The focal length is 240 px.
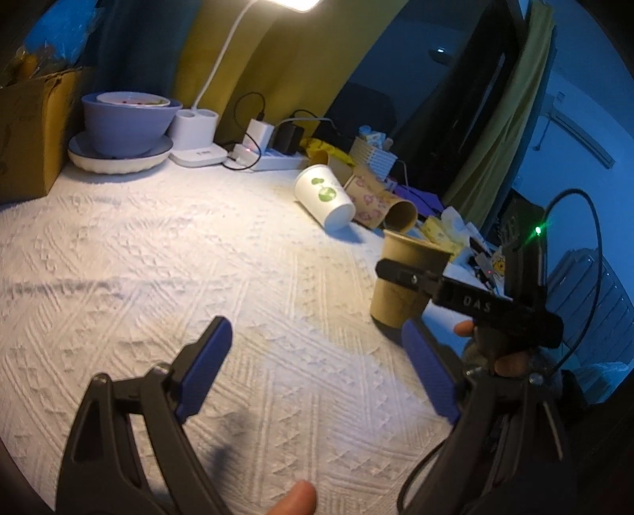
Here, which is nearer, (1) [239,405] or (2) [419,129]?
(1) [239,405]

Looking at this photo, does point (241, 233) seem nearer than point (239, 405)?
No

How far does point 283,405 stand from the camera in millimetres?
129

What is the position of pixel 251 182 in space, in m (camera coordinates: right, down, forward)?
(-0.102, -0.120, 0.365)

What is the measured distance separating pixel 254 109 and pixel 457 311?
18.52 inches

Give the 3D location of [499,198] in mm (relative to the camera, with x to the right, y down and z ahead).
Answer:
(996, -317, 1015)

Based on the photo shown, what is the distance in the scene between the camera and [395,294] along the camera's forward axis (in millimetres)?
204

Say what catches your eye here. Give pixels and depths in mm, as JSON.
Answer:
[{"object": "plate", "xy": [119, 163], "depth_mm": 204}]

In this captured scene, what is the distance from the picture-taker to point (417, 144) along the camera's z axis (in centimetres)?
115.3

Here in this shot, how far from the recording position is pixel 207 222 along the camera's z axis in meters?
0.237

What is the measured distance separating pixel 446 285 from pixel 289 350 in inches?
4.64

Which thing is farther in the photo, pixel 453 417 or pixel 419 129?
pixel 419 129

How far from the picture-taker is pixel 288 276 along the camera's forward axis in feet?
0.755

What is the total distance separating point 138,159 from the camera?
223mm

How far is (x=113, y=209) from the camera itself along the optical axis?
17.6 cm

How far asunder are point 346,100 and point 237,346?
92.7 centimetres

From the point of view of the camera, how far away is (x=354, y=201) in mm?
377

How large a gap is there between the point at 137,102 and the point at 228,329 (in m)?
0.387
